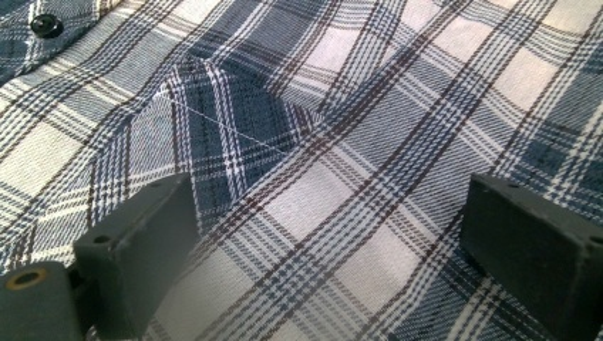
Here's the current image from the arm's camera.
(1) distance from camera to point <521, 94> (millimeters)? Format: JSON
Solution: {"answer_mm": 120}
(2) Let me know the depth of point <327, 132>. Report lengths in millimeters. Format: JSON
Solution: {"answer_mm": 113}
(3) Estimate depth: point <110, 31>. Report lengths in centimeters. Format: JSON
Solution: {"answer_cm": 13.2}
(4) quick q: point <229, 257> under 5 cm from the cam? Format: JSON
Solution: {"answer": false}
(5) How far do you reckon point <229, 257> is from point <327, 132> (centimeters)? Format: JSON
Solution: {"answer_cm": 5.5}
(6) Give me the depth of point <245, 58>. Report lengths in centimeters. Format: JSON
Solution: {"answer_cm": 12.5}
